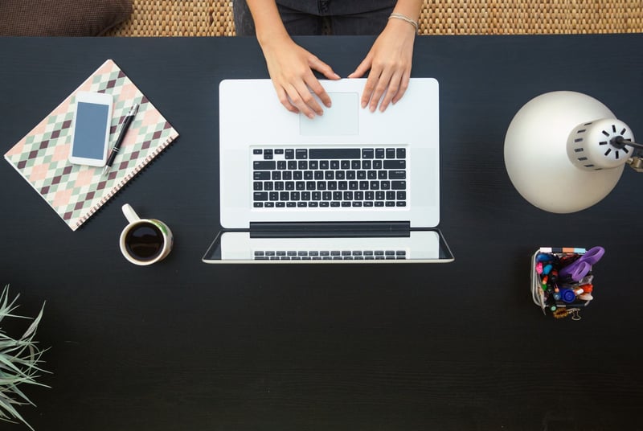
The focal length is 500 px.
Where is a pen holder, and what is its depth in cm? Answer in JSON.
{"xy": [563, 280], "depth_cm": 87.2}
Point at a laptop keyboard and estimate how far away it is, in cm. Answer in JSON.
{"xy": [329, 177], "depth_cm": 89.7}
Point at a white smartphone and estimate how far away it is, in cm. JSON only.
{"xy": [91, 129], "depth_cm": 91.3}
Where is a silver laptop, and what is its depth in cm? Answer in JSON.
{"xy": [328, 177], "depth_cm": 89.7}
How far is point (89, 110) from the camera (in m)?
0.916
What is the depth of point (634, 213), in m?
0.912
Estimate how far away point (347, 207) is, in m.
0.898
